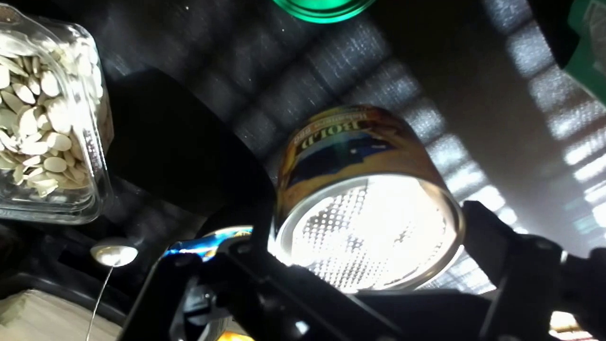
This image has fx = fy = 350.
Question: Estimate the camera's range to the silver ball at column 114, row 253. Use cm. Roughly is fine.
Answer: 34 centimetres

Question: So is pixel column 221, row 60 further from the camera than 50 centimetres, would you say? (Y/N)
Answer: N

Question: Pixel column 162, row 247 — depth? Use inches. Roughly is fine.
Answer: 15 inches

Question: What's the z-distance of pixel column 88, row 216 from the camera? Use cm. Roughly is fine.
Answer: 24 centimetres

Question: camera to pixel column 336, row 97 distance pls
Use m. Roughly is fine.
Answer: 0.26 metres

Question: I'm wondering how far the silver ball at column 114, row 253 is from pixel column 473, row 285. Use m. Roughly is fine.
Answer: 0.41 metres

